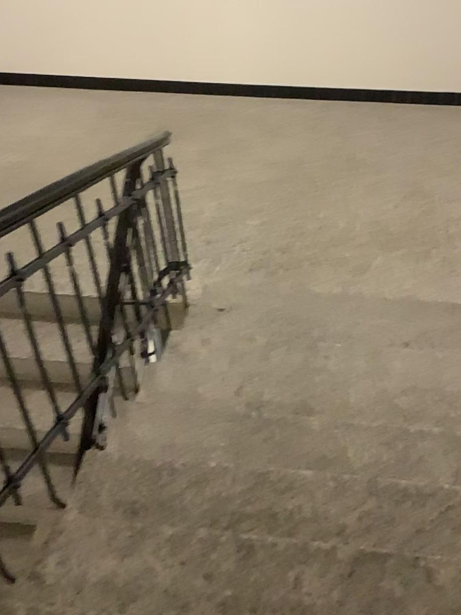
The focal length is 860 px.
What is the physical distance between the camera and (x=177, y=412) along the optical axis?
9.68 ft

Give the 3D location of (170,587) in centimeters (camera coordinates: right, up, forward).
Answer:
(-14, -65, 208)

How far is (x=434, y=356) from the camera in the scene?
3440mm

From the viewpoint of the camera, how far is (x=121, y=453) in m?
2.65

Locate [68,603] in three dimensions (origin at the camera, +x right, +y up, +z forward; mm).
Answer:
(-357, -651, 1990)

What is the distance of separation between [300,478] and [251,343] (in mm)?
1083

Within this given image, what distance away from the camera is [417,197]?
4.79 metres

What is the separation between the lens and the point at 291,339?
360 centimetres

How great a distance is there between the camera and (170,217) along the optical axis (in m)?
3.64

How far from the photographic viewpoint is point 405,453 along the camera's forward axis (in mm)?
2670

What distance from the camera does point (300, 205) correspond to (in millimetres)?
4800

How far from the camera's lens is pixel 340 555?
2.20m

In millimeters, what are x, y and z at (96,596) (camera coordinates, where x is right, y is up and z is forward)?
(-300, -646, 2028)
